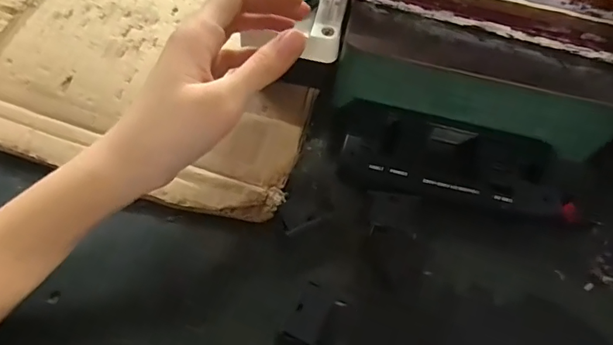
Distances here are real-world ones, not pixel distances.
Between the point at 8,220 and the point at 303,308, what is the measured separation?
15.7cm

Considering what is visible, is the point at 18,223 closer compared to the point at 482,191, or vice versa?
the point at 18,223

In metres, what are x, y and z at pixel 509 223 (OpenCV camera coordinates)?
(0.130, 0.032, 0.298)

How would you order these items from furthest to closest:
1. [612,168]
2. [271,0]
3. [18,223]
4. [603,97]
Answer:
[612,168] → [603,97] → [271,0] → [18,223]

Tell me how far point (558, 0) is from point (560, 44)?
0.03 meters

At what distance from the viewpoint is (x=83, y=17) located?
0.35 m

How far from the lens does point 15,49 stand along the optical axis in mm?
335

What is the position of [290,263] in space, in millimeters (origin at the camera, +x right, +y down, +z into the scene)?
(-9, 55, 280)

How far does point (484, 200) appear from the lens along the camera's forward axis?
300 mm

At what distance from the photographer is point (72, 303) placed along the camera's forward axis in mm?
265

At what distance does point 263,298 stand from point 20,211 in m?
0.13

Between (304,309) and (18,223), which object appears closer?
(18,223)

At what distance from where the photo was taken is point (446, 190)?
0.30m

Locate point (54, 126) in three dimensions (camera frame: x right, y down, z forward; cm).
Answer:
(-17.1, -3.1, 31.7)

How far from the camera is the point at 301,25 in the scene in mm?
304

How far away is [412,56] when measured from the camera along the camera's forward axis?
0.29m

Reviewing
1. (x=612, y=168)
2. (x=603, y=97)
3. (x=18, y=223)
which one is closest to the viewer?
(x=18, y=223)

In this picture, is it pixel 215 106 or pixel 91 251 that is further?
pixel 91 251

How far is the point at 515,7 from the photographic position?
28.4 centimetres

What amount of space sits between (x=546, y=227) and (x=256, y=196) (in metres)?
0.19

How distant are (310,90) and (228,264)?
141 millimetres

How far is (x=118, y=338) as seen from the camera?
0.866 ft

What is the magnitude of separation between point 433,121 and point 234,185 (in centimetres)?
14.0
